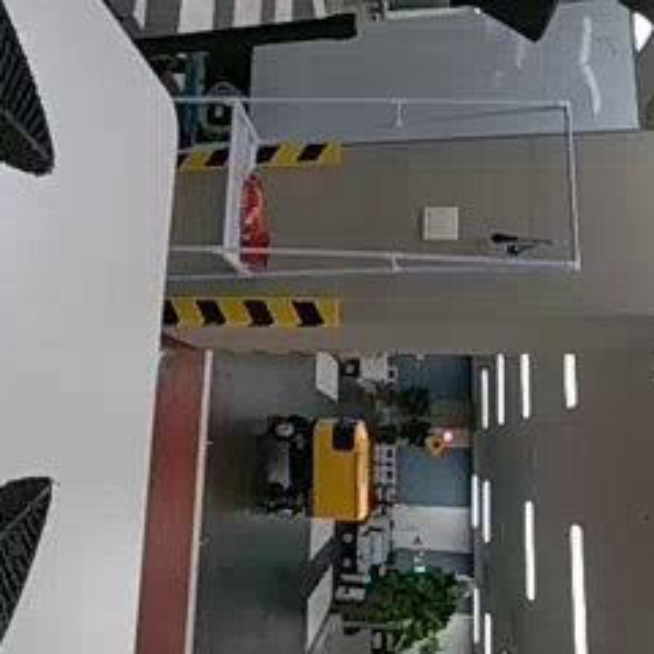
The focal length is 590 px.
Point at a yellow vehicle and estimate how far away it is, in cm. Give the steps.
Location: (320, 459)
Edges: (315, 515), (324, 420)
Span in the image = sqrt((324 - 315)^2 + (515 - 420)^2) = 95 px
Real span: about 72.0 cm
Distance from the camera = focal length * real span / span in the image = 590 * 72.0 / 95 = 447.2 cm
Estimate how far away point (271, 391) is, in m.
4.660
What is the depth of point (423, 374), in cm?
1235.0
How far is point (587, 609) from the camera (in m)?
5.527
